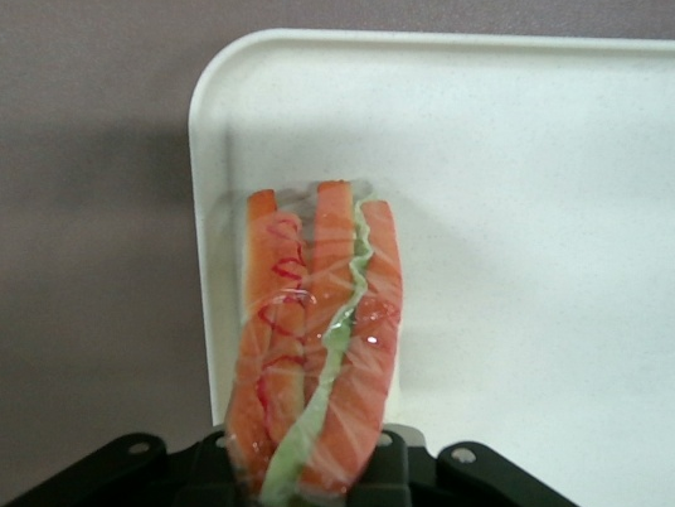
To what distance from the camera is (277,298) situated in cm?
13.3

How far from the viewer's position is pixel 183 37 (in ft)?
0.58

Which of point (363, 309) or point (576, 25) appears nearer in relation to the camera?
point (363, 309)

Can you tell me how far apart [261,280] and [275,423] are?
4.3 centimetres

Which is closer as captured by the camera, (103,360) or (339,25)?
(339,25)

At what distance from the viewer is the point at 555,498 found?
9.4 centimetres

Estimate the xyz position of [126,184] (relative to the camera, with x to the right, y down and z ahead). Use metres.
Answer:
(-0.082, -0.027, 0.194)

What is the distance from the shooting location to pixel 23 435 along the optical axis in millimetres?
232

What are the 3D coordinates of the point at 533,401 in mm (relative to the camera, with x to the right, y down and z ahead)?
(87, 65, 212)

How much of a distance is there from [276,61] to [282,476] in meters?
0.14

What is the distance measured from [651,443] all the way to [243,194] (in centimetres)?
21.2

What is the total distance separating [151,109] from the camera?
0.606 ft

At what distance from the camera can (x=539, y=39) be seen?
0.17 m

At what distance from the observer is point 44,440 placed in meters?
0.23

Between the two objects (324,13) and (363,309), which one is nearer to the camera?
(363,309)

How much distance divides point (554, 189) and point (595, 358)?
0.08m

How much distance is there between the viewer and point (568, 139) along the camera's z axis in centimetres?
17.8

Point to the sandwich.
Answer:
[319,341]
